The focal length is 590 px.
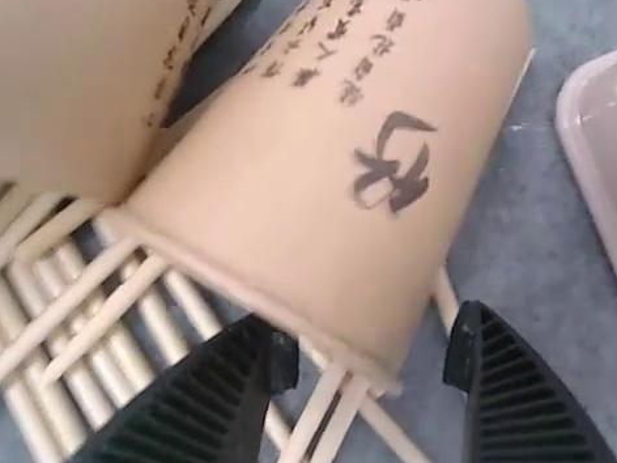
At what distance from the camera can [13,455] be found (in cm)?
16.7

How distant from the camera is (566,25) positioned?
0.191m

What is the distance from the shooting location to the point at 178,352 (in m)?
0.171

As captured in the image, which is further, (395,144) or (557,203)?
(557,203)

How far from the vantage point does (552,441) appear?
87 millimetres

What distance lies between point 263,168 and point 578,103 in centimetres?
12.2

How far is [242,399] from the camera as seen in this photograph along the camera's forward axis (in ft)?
0.333

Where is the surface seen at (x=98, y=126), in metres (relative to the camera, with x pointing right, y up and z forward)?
(-0.042, 0.021, 0.120)

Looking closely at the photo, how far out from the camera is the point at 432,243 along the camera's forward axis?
11.8cm

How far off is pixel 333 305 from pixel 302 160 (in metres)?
0.027

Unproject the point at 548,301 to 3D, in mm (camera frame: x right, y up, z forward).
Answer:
(78, -23, 188)

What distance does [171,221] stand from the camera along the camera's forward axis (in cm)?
11.0

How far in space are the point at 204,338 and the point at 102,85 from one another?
3.30 inches

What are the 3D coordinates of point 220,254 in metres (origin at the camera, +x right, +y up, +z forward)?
(-0.015, -0.004, 0.105)

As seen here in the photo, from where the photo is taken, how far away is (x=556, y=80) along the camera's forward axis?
19.0 centimetres

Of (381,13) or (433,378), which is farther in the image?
(433,378)

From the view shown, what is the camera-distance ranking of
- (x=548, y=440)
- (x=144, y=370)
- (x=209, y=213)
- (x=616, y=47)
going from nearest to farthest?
(x=548, y=440), (x=209, y=213), (x=144, y=370), (x=616, y=47)

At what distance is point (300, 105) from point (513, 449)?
0.071 metres

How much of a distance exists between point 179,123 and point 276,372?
8.4 centimetres

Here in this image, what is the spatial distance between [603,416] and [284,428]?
0.105 m

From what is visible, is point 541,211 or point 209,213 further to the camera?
point 541,211

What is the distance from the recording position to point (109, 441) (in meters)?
0.089

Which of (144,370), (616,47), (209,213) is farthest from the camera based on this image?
(616,47)
